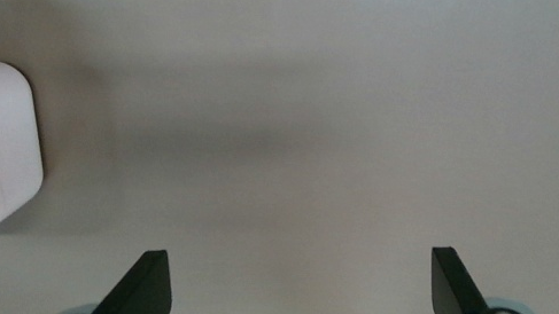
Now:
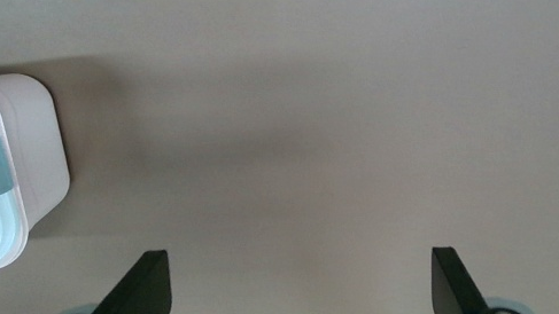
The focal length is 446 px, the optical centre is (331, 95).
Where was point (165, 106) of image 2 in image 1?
[150, 105]
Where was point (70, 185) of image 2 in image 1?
[43, 181]
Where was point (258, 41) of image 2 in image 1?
[253, 47]
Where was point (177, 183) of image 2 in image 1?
[156, 187]
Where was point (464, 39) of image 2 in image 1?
[465, 61]
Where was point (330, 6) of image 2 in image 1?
[329, 16]
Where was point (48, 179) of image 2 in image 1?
[19, 174]
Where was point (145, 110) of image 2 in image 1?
[128, 108]
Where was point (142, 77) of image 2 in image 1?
[129, 74]
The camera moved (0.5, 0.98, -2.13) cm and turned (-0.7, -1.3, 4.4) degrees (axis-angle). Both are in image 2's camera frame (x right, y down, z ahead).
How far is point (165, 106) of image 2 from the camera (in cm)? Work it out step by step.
In image 1: (150, 105)
Lens distortion: small
With the camera's turn undone = (150, 105) rotated by (0.7, 1.3, -4.4) degrees = (163, 113)
Parallax in y = 113 − 106 = 7 px, too small to triangulate
Depth ≈ 61.0 cm
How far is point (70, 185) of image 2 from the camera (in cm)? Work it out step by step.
In image 1: (43, 181)
Lens distortion: small
With the camera's turn undone = (43, 181) rotated by (0.7, 1.3, -4.4) degrees = (65, 195)
Parallax in y = 195 − 185 = 10 px
Pixels from centre = 195 − 95 = 100 px
Depth = (focal length × move down − pixels from centre × move ahead) / parallax = (446 × 0.98 − 100 × (-2.13)) / 10 = (437.08 − (-213)) / 10 = 650.08 / 10 = 65.0 cm
